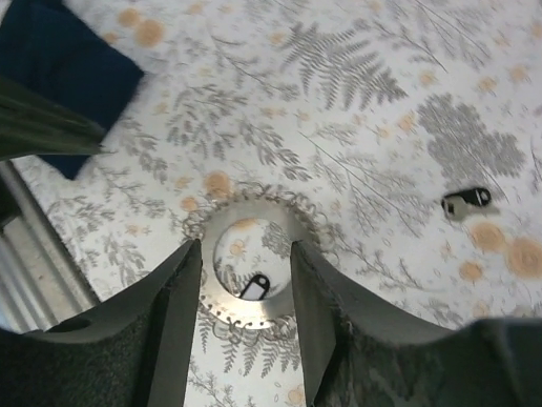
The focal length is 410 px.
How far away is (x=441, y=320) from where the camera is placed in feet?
1.327

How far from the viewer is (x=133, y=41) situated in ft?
1.674

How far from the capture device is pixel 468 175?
0.433 meters

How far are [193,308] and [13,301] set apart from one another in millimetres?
419

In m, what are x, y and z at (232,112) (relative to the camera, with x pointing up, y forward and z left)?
(0.106, 0.475, 0.045)

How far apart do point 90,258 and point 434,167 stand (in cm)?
38.6

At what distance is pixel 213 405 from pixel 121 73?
37.5cm

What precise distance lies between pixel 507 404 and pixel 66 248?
1.623 ft

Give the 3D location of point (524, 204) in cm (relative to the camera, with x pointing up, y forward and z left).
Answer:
(-0.1, 42.2, -25.3)

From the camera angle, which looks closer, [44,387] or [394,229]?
[44,387]

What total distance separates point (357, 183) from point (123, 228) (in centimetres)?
26.3

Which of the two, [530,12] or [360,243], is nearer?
[360,243]

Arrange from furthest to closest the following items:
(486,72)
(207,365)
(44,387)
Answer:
(486,72) → (207,365) → (44,387)

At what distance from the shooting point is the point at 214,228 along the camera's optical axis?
1.454 ft

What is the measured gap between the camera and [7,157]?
16.4 cm

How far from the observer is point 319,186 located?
1.460ft

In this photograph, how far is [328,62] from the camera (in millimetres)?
477

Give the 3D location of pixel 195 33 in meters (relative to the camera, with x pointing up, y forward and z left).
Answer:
(0.213, 0.504, 0.094)

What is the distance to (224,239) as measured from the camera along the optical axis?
44.2 cm

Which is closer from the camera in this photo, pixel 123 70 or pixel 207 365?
pixel 207 365

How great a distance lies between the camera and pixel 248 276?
43.2 cm

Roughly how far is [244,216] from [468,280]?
0.232 meters

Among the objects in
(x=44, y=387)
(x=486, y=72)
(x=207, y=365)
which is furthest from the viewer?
(x=486, y=72)
